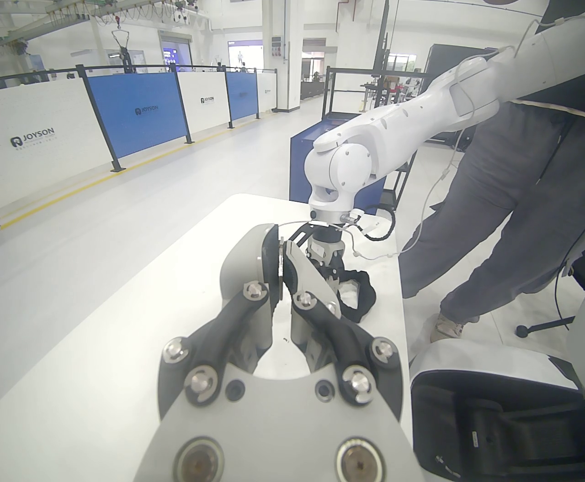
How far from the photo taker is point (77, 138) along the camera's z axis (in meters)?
2.258

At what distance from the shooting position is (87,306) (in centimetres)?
116.2

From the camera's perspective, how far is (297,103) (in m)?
6.460

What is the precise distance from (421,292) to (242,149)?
10.878ft

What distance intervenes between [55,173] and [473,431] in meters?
3.613

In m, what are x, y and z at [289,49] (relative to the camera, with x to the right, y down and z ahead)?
(0.153, -4.896, 5.360)

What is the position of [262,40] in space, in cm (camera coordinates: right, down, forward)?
(-57.1, -522.6, 543.8)

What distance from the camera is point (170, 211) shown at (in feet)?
6.572

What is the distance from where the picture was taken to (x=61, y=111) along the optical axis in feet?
6.685

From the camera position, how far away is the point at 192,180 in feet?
8.517

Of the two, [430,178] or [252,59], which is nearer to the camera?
[430,178]

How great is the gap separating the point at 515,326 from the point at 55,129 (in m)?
4.050

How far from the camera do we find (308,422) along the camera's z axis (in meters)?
0.054

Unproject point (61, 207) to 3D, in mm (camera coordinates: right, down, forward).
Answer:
(-2214, -334, 2034)

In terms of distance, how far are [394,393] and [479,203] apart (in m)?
0.844

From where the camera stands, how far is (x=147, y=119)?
9.810ft

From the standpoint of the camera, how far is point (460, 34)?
13.877 feet

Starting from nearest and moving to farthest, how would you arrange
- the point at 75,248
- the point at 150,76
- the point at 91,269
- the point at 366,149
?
the point at 366,149, the point at 91,269, the point at 75,248, the point at 150,76

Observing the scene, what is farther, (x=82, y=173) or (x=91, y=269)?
(x=82, y=173)

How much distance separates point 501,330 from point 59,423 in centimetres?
168.5

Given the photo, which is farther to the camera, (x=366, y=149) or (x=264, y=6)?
(x=264, y=6)

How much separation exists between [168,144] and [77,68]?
5.444 ft

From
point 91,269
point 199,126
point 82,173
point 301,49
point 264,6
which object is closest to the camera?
point 91,269
